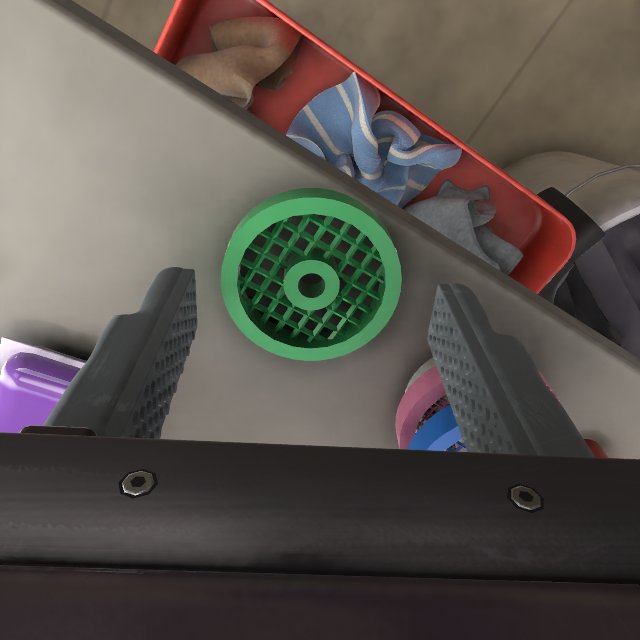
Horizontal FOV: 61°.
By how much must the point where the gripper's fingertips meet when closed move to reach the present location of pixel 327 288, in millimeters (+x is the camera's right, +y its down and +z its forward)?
(4, -6, 11)

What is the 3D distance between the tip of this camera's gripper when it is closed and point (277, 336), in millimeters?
28

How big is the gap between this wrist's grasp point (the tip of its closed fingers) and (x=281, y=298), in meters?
0.021

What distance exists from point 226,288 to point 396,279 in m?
0.055

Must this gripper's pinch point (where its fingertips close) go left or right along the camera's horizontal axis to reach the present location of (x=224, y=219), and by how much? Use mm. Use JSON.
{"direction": "left", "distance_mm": 29}

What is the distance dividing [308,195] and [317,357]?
0.186ft

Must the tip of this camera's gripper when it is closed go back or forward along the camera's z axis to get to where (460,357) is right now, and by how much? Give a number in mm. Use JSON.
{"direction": "back", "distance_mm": 28}

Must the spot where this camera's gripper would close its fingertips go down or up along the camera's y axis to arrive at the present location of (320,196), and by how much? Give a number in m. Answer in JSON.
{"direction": "up", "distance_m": 0.032}

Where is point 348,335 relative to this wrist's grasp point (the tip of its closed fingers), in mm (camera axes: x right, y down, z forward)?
(11, 10, 23)

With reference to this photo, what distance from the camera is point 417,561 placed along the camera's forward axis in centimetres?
6.2

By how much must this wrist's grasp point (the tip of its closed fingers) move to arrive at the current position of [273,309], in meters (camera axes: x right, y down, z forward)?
(-0.014, 0.001, 0.020)

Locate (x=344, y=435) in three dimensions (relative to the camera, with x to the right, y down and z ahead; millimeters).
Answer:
(10, 47, 219)

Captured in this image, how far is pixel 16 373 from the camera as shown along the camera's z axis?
178mm

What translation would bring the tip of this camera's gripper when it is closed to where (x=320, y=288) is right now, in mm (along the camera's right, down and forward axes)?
(2, -6, 16)

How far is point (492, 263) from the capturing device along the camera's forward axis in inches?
21.61

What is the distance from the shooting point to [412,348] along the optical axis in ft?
0.654

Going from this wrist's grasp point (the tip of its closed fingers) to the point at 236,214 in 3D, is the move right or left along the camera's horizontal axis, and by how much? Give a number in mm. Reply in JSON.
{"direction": "left", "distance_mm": 25}

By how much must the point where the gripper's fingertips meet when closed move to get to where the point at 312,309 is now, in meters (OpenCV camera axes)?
(-0.001, 0.001, 0.015)

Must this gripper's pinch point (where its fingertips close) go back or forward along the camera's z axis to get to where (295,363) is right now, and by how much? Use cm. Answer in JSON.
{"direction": "forward", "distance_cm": 3.7}

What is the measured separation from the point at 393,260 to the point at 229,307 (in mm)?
55
